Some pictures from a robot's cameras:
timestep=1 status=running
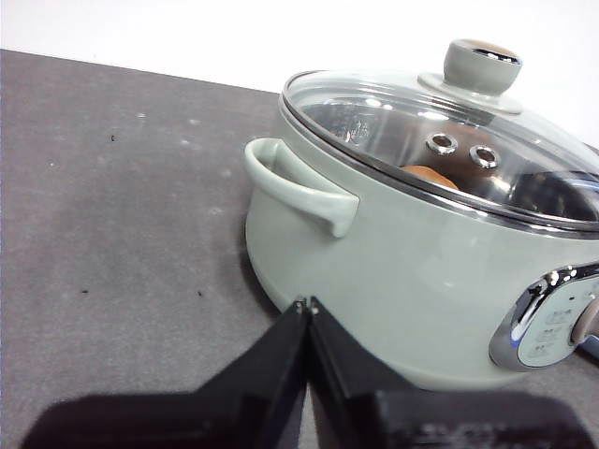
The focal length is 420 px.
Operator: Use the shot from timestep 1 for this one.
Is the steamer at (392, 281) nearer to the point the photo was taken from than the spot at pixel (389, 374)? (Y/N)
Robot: N
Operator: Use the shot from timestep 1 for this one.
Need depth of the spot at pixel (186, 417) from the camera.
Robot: Around 53 mm
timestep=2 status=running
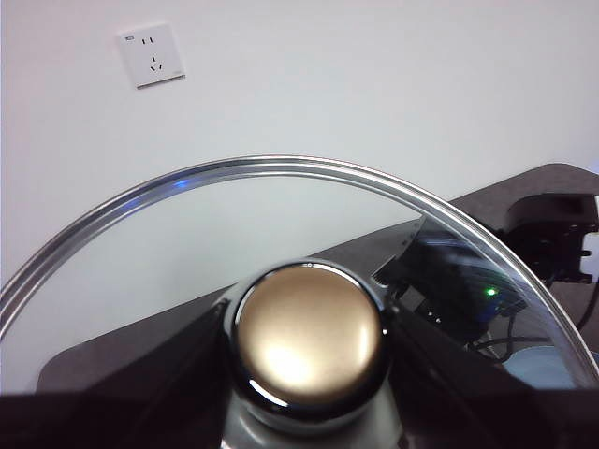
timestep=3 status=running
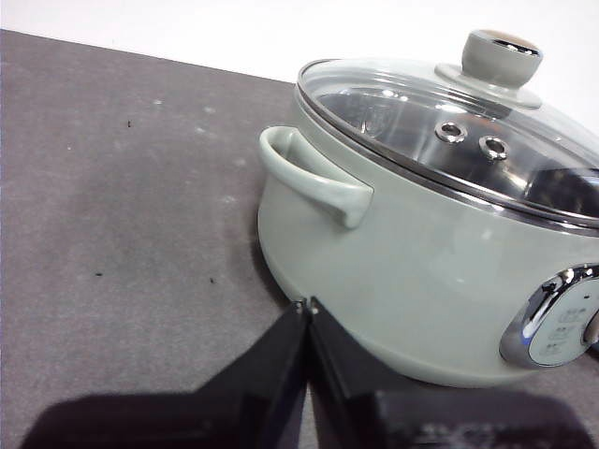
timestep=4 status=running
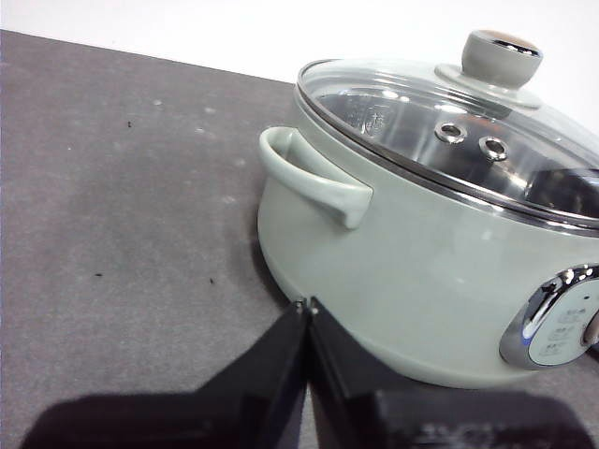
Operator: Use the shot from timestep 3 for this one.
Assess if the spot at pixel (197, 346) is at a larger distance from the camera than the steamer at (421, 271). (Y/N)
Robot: Y
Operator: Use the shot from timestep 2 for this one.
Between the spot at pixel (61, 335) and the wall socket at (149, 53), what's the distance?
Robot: Around 598 mm
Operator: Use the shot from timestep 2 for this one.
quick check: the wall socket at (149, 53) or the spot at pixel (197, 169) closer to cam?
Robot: The spot at pixel (197, 169)
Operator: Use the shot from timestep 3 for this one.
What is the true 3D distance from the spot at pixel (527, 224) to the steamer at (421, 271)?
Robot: Around 55 mm
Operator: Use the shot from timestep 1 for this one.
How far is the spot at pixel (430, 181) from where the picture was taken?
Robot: Around 208 mm
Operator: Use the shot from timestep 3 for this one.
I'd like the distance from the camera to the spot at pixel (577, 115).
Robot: Around 1013 mm
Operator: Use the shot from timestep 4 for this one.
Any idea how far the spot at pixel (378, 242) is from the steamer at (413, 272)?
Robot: Around 24 mm
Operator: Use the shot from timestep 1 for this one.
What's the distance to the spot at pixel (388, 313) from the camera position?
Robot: Around 237 mm
